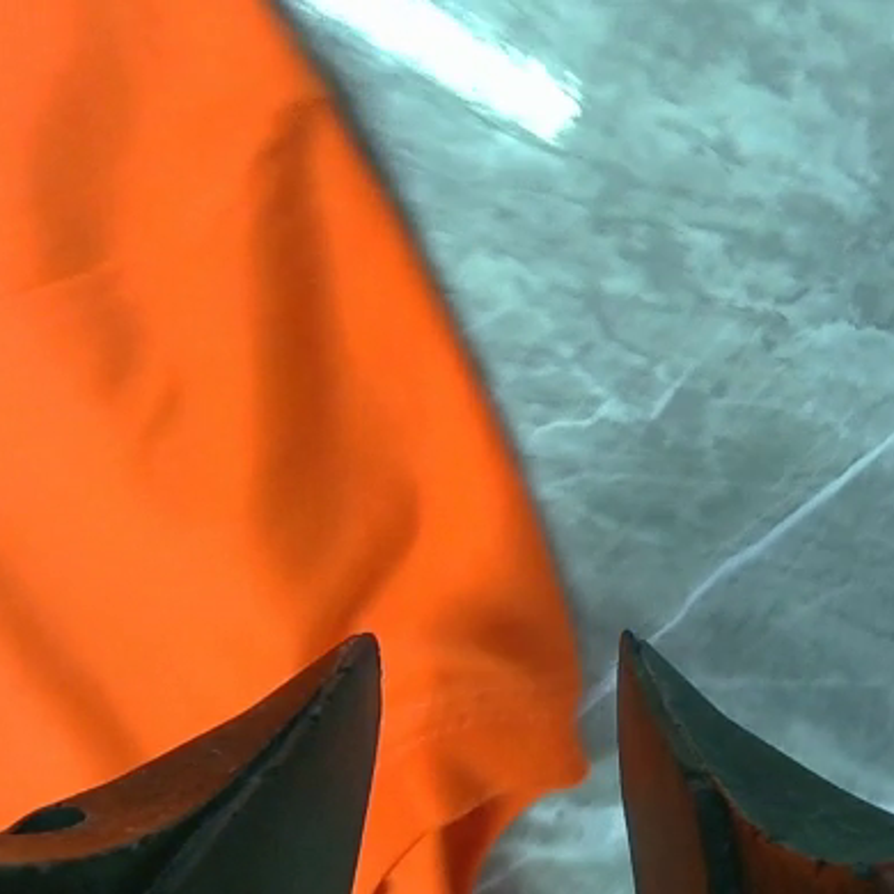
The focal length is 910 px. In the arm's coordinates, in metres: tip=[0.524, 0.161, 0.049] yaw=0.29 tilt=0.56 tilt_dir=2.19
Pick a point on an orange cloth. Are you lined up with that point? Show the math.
Orange cloth: pixel (138, 429)
Going straight down, the gripper lands at: (527, 595)
Offset right in the picture ≈ -0.075 m
Offset up in the picture ≈ 0.031 m
Picture right, in the arm's axes = (cos(yaw), sin(yaw)) = (cos(0.29), sin(0.29)) = (0.958, 0.286)
Picture up, in the arm's axes = (-sin(yaw), cos(yaw)) = (-0.286, 0.958)
Move = offset right × picture right + offset up × picture up = -0.075 × (0.958, 0.286) + 0.031 × (-0.286, 0.958) = (-0.081, 0.008) m
Target = tip + move = (0.524, 0.161) + (-0.081, 0.008) = (0.443, 0.169) m
Length of the move = √((-0.081)² + 0.008²) = 0.081 m
Lined up (within 0.02 m)? 0.081 ≥ 0.02, so no
